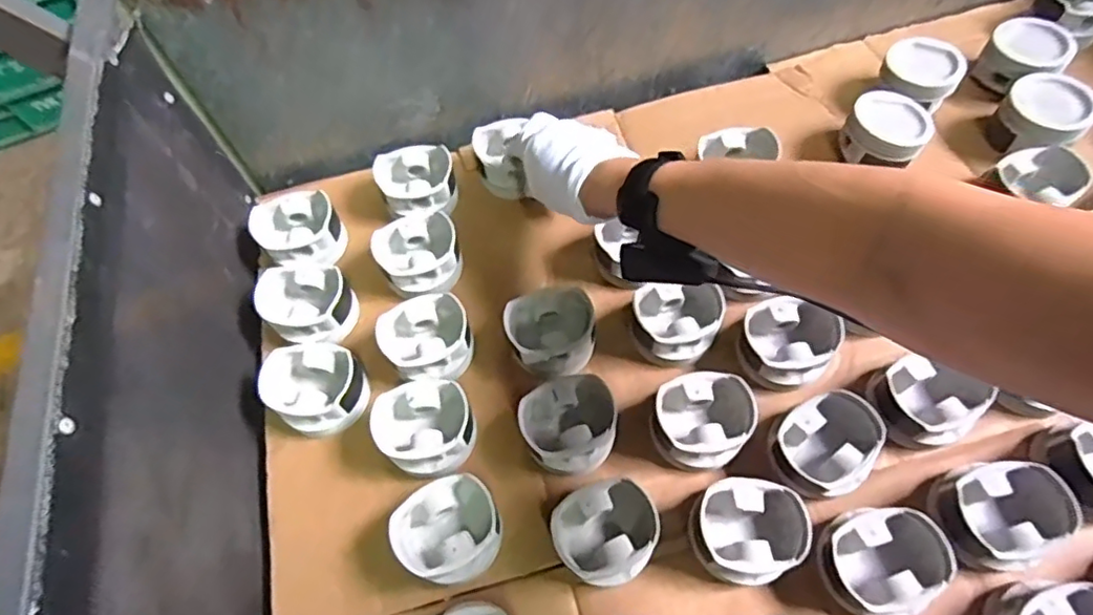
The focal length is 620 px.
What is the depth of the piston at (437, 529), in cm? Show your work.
Edge pixels: (387, 529), (501, 529)
Real size: about 8.7 cm
Apparent size = 501 - 387 = 114 px
Depth = focal length * real size / apparent size = 620 * 8.7 / 114 = 47.3 cm
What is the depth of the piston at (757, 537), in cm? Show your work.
Edge pixels: (688, 531), (812, 531)
Real size: about 9.3 cm
Apparent size = 812 - 688 = 124 px
Depth = focal length * real size / apparent size = 620 * 9.3 / 124 = 46.5 cm
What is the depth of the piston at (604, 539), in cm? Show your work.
Edge pixels: (549, 529), (661, 529)
Real size: about 8.3 cm
Apparent size = 661 - 549 = 112 px
Depth = focal length * real size / apparent size = 620 * 8.3 / 112 = 45.9 cm
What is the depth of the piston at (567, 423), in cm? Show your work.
Edge pixels: (517, 421), (617, 421)
Real size: about 8.1 cm
Apparent size = 617 - 517 = 100 px
Depth = focal length * real size / apparent size = 620 * 8.1 / 100 = 50.2 cm
